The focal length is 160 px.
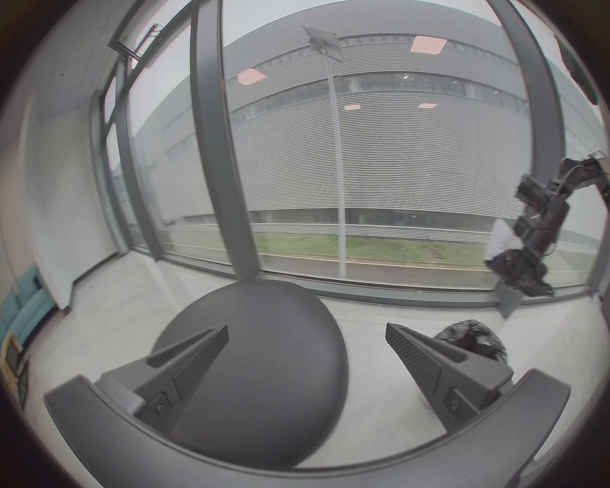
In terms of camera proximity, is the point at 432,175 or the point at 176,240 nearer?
the point at 432,175

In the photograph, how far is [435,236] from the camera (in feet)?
1.992

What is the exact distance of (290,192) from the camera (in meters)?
0.758

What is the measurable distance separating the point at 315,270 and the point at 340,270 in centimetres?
14.2

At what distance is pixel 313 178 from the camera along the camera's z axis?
690 millimetres

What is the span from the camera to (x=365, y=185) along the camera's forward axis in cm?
62.8

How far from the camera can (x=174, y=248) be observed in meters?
1.429

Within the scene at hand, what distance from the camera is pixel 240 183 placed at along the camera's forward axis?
0.813 meters

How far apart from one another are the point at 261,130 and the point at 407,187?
0.686 m

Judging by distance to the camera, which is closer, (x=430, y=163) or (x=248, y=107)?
(x=430, y=163)

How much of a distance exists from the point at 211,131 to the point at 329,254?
819 millimetres

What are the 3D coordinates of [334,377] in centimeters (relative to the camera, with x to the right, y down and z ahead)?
(3.5, 15.9, 16.3)

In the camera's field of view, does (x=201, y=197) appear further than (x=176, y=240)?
No

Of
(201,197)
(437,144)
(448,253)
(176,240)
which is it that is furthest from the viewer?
(176,240)

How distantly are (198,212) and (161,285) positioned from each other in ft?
2.360

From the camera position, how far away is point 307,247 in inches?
34.01

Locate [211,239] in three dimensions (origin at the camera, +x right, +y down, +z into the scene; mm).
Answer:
(-695, -44, 1123)

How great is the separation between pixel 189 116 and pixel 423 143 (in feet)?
4.154

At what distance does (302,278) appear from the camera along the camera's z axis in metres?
0.947

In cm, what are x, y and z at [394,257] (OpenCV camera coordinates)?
(42.3, 5.9, 72.0)

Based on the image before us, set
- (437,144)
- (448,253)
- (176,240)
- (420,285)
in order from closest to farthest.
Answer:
(437,144) → (448,253) → (420,285) → (176,240)

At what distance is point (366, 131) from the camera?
1.735 feet

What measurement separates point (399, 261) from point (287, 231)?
1.904ft
